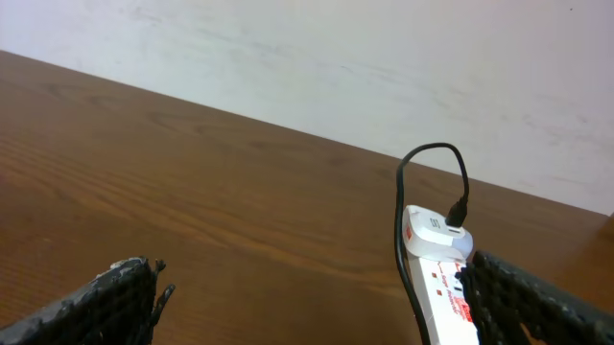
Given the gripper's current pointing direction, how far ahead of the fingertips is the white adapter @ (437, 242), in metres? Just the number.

0.195

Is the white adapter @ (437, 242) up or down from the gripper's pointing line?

down

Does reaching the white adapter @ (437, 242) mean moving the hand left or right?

right

